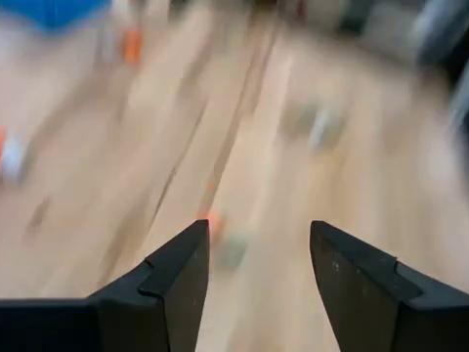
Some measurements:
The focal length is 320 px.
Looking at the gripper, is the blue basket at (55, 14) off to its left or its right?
left

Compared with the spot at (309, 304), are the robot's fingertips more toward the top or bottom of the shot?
top

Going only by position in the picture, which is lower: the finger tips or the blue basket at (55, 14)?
the finger tips

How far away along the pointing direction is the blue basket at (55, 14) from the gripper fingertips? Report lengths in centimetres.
30.6

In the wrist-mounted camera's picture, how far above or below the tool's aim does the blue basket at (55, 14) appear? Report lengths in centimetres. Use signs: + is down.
-11.0

